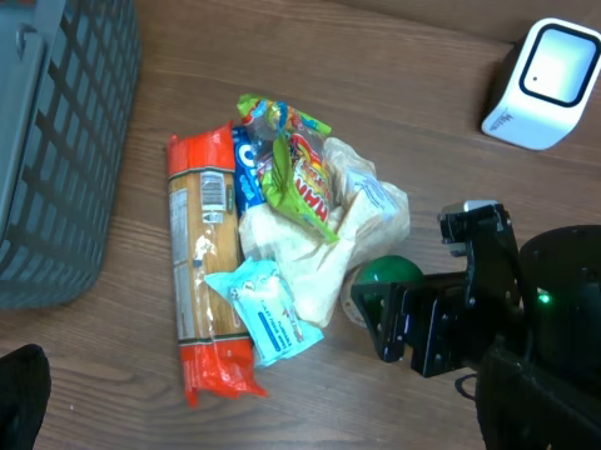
Is the grey basket @ 24,69 neither right of the centre nor in the exact middle of the photo?

Yes

Suppose the arm on whichever side of the frame is closer handles the grey basket @ 24,69. Is that the right-side arm?

No

